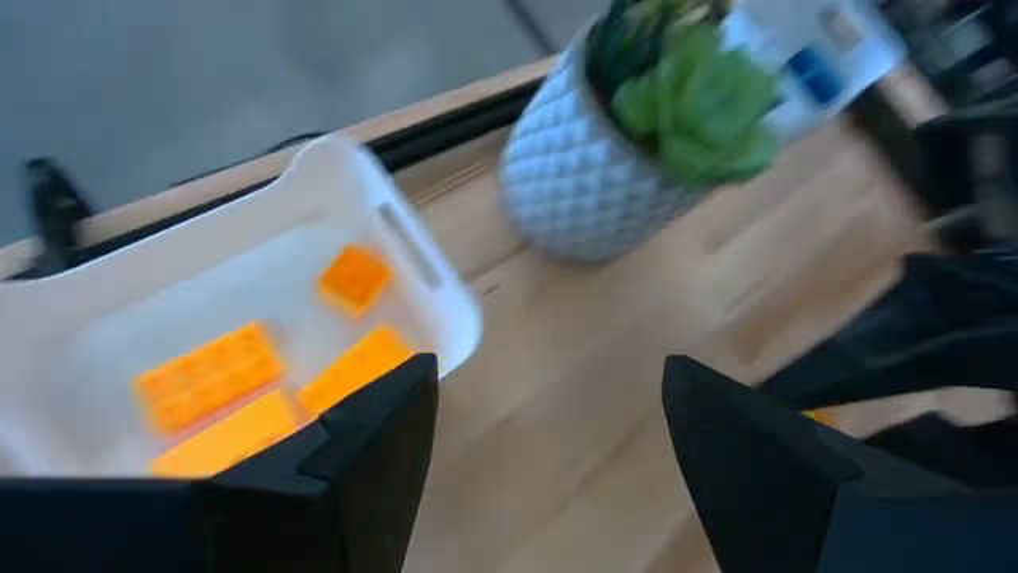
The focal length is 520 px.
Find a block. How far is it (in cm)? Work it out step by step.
Location: (379, 350)
Opposite edges: (307, 410), (399, 336)
Size in pixels = sqrt((399 - 307)^2 + (410 - 336)^2) = 118 px
Physical size ≈ 6.4 cm
Distance from the camera = focal length * physical size / size in pixels = 520 * 6.4 / 118 = 28.2 cm
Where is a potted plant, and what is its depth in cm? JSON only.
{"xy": [638, 132], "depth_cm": 27.6}
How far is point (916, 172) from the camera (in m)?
0.598
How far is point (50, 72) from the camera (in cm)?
114.4
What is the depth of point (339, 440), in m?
0.068
